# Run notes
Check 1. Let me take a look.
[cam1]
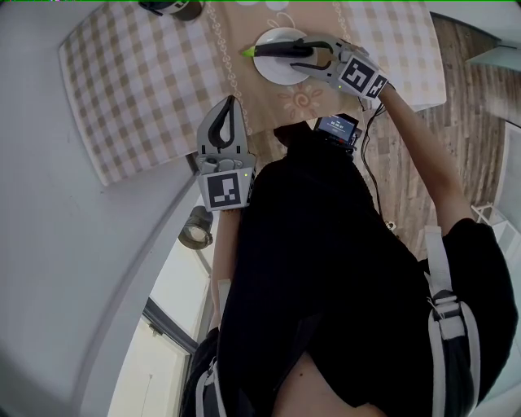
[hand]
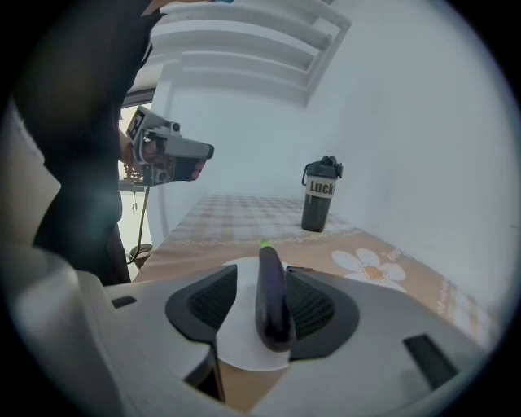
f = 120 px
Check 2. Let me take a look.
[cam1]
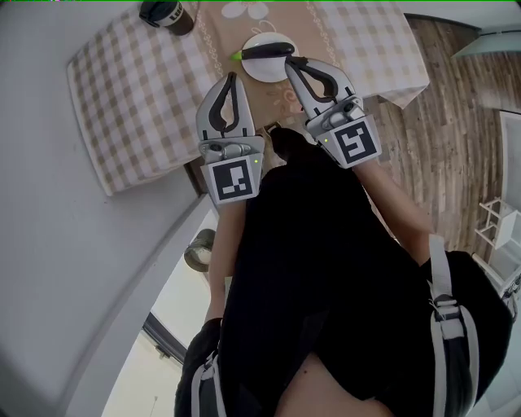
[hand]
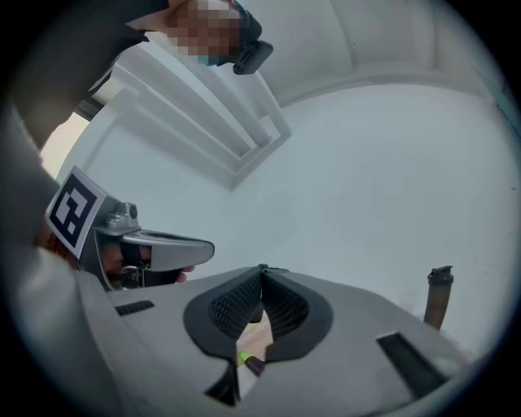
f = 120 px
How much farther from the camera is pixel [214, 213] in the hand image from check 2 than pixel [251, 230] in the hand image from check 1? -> 57 cm.
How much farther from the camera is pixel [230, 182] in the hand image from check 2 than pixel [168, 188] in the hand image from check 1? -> 40 cm.
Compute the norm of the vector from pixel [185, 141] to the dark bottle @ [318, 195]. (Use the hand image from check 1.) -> 32 cm.
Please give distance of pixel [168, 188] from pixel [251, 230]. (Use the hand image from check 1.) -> 70 cm.
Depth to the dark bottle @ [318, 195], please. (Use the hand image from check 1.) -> 31 cm.
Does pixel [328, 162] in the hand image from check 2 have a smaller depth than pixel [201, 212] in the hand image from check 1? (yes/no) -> No.
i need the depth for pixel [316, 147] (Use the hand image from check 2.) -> 75 cm.
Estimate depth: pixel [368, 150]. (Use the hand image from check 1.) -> 37 cm.
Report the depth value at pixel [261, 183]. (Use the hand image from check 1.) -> 82 cm.
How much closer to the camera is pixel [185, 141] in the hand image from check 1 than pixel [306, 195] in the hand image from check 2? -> 52 cm.
